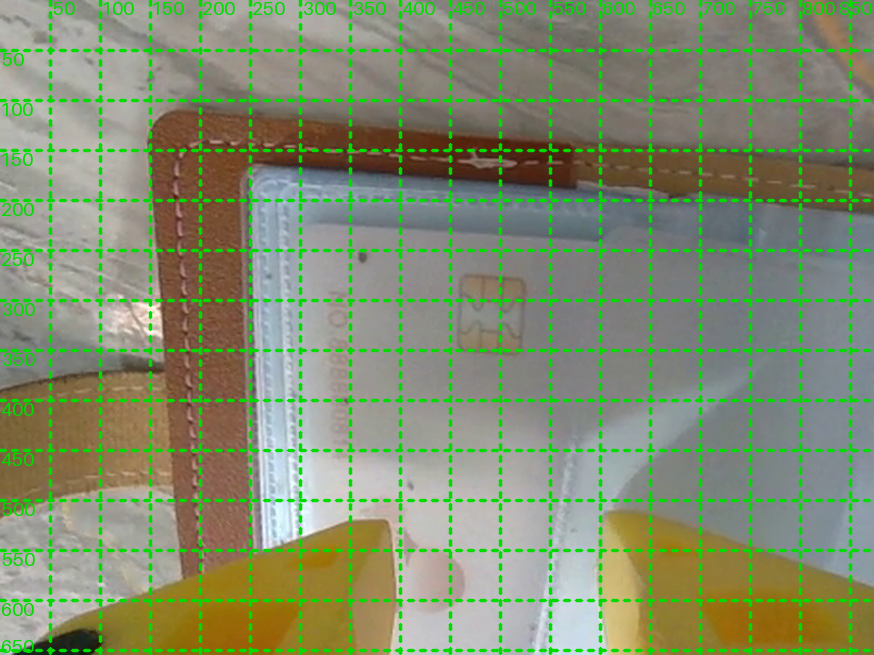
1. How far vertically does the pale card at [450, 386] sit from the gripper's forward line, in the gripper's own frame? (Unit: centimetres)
1.2cm up
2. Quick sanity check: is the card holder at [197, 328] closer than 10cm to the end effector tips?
yep
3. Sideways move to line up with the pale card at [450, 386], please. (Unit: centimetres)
0.7cm to the left
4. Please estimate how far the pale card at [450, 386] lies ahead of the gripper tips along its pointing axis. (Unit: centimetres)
2.0cm
